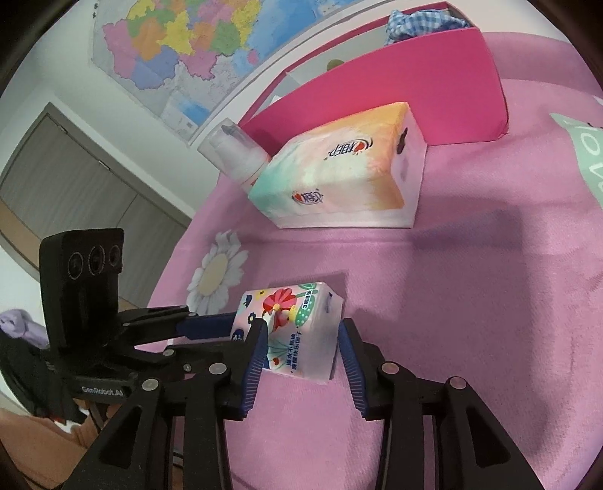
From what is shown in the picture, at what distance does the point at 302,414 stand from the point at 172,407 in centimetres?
8.0

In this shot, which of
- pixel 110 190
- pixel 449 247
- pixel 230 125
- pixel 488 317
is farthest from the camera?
pixel 110 190

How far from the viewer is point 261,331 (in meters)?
0.108

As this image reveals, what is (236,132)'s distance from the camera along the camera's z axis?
0.604 feet

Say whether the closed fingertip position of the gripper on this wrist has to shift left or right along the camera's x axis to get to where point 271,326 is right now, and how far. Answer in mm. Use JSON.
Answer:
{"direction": "left", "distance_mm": 19}

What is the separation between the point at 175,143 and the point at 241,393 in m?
0.924

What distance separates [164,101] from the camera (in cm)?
48.2

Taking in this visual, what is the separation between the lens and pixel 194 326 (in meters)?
0.161

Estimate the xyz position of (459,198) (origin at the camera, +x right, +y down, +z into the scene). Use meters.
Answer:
(0.098, -0.041, 0.118)

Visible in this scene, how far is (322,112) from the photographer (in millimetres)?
169

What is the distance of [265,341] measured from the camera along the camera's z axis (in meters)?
0.110

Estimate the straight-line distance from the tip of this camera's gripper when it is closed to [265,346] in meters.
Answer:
0.028

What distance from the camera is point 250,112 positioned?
256mm

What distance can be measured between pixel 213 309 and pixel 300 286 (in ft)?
0.503

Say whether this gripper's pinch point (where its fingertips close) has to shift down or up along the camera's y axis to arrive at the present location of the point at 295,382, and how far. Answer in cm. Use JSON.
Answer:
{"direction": "down", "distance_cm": 3.7}

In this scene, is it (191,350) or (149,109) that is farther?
(149,109)

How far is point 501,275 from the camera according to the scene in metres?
0.084

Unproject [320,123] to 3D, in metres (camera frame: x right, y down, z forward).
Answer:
(0.015, -0.127, 0.181)

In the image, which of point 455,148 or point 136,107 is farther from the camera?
point 136,107

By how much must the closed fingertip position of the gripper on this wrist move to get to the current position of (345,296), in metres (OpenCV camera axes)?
(0.025, -0.016, 0.013)

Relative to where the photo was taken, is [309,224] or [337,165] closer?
[337,165]

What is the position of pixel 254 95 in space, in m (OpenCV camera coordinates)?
(-0.106, -0.362, 0.397)

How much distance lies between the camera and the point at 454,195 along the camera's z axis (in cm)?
12.2

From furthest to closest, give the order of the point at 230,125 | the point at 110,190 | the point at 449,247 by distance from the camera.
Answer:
the point at 110,190, the point at 230,125, the point at 449,247

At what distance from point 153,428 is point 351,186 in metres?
0.140

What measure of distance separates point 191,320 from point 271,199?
11.3 cm

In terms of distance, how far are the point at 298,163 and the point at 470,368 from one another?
16.0cm
